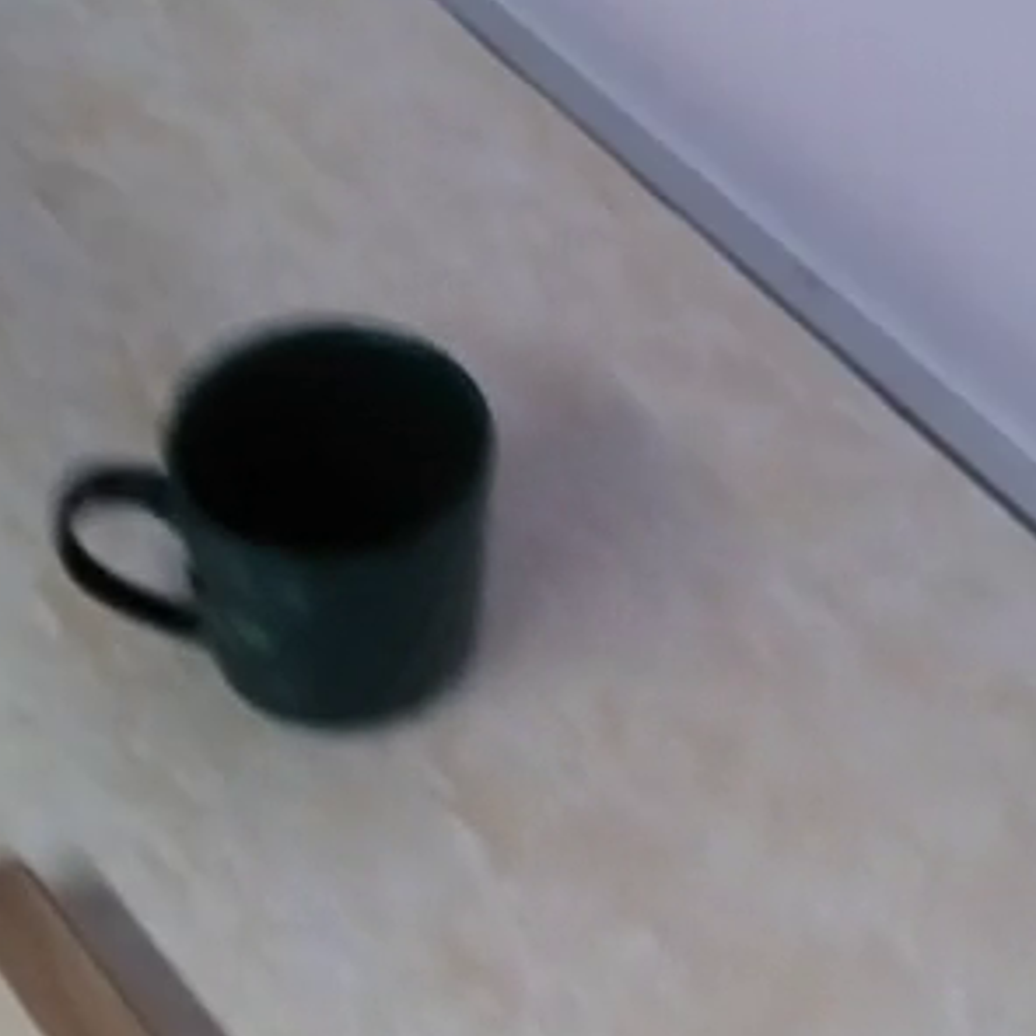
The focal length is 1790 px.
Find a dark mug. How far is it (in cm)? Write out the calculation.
Position in the image: (320, 488)
Edges: (210, 654), (420, 339)
Apparent span = √((420 − 210)² + (654 − 339)²) = 379 px
Physical span ≈ 10.7 cm
Depth = focal length × physical span ÷ apparent span = 1790 × 10.7 ÷ 379 = 50.5 cm
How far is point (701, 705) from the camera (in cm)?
53.1
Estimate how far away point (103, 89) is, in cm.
70.2
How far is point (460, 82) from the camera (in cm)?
73.0
